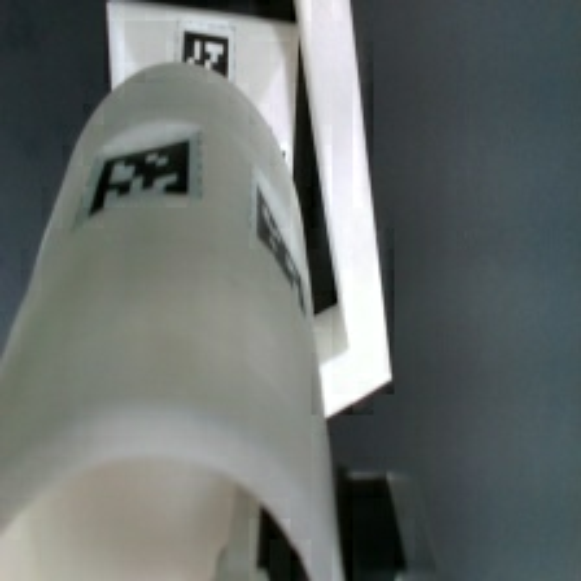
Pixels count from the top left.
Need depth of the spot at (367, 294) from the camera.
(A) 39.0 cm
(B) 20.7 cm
B
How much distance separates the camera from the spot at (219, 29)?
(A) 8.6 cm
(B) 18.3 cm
B
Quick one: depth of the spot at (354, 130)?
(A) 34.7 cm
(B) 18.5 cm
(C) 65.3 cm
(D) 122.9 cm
B
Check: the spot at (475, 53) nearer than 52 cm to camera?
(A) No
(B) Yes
B
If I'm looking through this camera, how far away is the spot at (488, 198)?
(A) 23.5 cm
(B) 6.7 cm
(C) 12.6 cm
A
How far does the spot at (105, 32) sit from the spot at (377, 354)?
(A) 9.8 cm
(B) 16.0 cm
B
